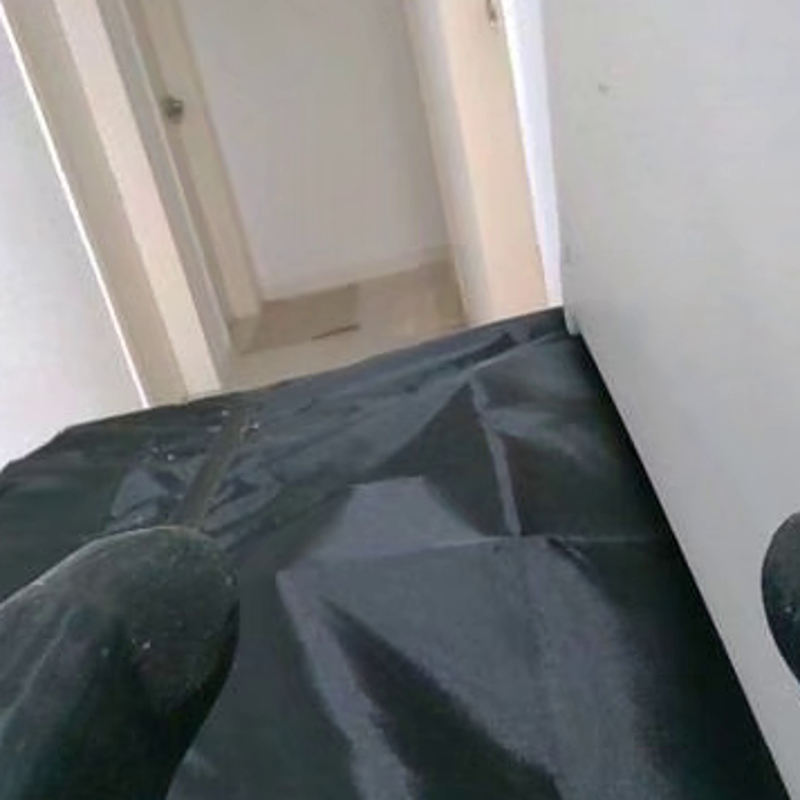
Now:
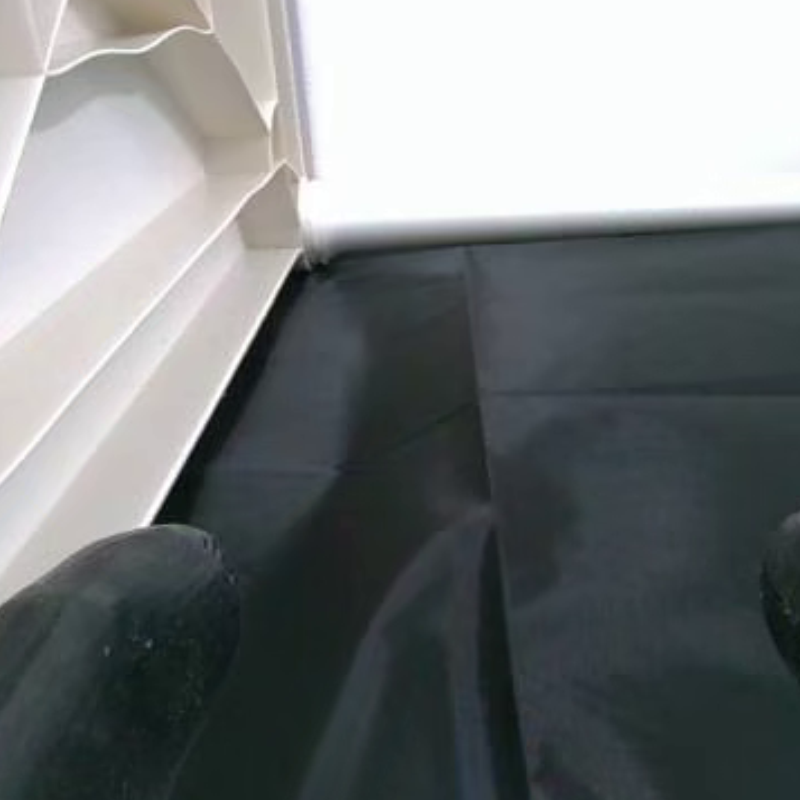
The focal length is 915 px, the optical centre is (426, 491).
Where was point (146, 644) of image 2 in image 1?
on the gripper
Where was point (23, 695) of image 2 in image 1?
on the gripper
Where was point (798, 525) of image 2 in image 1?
on the gripper
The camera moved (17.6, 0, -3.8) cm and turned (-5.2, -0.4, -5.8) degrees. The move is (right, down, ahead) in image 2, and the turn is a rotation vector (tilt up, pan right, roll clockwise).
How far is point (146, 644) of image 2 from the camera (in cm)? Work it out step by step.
Same point in image 1: it moves with the camera, so can't triangulate
Estimated depth ≈ 7.5 cm
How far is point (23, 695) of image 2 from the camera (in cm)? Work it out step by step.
Same point in image 1: it moves with the camera, so can't triangulate
Estimated depth ≈ 6.3 cm
